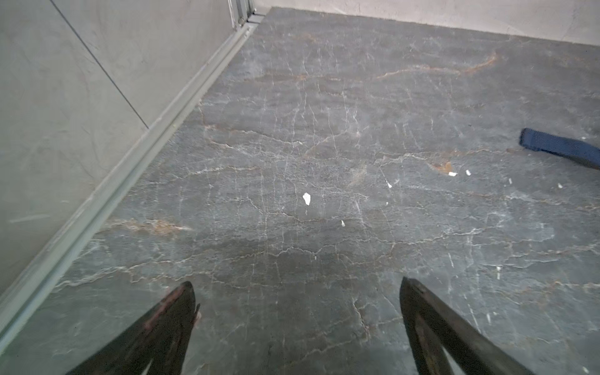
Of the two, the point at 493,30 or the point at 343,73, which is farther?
the point at 493,30

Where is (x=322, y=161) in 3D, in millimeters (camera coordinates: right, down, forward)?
(23, -16, 198)

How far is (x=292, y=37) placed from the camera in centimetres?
32.6

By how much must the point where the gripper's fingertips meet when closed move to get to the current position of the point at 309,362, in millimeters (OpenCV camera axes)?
(7, 49, 28)

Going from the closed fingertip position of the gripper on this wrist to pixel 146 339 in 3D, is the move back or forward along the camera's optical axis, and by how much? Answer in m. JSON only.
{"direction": "back", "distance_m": 0.029}

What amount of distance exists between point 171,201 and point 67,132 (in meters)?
0.120

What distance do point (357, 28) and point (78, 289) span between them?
432 millimetres

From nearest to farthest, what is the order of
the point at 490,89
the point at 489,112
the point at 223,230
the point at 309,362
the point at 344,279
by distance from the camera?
the point at 309,362
the point at 344,279
the point at 223,230
the point at 489,112
the point at 490,89

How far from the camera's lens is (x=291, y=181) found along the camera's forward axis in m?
0.187

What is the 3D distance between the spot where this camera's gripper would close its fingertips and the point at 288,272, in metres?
0.056

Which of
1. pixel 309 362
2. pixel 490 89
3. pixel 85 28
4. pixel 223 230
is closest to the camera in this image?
pixel 309 362

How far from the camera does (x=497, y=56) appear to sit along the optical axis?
285 millimetres

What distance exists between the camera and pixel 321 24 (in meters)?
0.347

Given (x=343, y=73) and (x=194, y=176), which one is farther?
(x=343, y=73)

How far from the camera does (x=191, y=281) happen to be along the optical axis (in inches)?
5.79

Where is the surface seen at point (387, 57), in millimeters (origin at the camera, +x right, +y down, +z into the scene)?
(122, -156, 287)

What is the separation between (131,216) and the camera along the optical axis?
6.89 inches

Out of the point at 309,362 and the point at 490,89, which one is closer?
the point at 309,362

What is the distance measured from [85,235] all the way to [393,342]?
0.239m

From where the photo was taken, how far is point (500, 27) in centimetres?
31.6

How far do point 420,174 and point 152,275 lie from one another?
0.227m

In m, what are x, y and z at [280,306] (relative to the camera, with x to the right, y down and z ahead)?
(-0.012, 0.078, 0.138)

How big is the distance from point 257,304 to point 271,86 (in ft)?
0.732

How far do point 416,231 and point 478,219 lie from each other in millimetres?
51

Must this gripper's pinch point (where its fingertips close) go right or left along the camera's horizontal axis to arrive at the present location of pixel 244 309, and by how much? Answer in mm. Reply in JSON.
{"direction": "left", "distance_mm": 35}

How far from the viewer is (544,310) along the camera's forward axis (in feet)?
0.435

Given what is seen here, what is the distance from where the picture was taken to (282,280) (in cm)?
14.6
